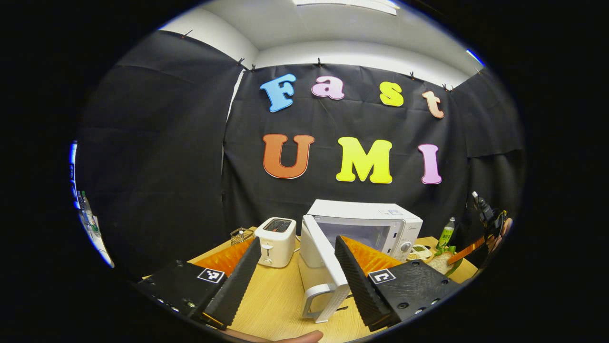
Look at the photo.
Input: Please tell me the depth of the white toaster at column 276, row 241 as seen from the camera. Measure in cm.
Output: 41.3 cm
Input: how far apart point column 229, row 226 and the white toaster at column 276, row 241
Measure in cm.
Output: 66.7 cm
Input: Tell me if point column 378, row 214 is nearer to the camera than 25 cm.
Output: no
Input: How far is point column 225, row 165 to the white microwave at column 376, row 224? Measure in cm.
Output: 88.7 cm
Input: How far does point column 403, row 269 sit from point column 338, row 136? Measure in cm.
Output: 84.6 cm
